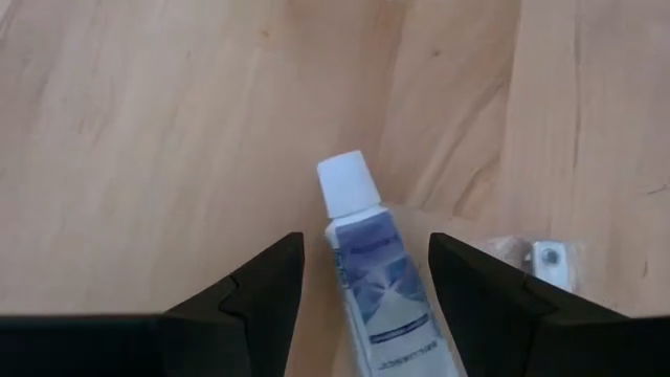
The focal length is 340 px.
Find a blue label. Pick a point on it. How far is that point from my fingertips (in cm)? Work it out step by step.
Where the fingertips would meet: at (369, 250), depth: about 11.0 cm
Blue label: at (364, 274), depth: about 10.0 cm
Forward = object depth - fingertip depth = 10.0 - 11.0 = -1.0 cm
Right of the fingertips: about -0.2 cm
Down from the fingertips: about 0.6 cm
Distance = sqrt(forward^2 + right^2 + down^2) = sqrt((-1.0)^2 + (-0.2)^2 + 0.6^2) = 1.2 cm
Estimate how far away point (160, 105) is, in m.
0.119
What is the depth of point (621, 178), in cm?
13.0
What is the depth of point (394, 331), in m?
0.099
